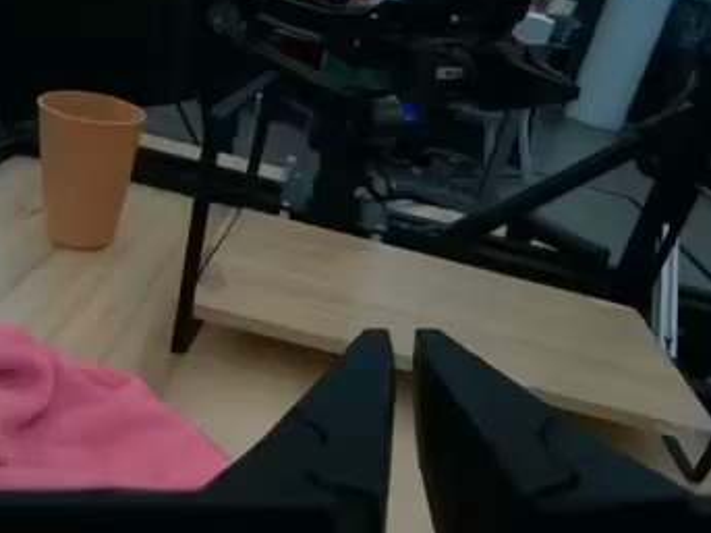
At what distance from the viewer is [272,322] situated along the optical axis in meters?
0.48

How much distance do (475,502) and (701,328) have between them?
29.72 inches

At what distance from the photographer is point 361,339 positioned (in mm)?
104

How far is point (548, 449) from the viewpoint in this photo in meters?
0.07

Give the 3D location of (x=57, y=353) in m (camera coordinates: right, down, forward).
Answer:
(-0.186, 0.054, 0.417)

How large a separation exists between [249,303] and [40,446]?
17.6cm

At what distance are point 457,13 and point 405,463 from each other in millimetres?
424

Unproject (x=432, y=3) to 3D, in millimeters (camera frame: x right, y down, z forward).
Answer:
(73, -252, 636)

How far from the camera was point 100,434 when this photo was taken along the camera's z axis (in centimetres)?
38.3

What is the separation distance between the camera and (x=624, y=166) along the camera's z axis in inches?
31.93

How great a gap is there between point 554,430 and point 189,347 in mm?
445

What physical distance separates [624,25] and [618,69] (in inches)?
10.84

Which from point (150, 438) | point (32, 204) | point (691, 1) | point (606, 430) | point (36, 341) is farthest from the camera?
point (691, 1)

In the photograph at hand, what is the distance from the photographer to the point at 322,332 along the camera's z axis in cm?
48.3

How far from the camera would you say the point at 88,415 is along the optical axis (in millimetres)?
387

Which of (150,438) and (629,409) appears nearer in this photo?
(150,438)

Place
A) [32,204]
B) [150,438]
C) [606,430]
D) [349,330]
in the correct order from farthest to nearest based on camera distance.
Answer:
[32,204] > [606,430] > [349,330] > [150,438]

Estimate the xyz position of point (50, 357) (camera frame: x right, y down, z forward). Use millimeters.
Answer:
(-181, 54, 396)

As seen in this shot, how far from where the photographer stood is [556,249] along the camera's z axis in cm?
85.6

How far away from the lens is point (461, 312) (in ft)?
1.88

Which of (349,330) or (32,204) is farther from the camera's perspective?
(32,204)

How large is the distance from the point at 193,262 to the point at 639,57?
4.57m

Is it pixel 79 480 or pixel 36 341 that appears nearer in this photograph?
pixel 79 480
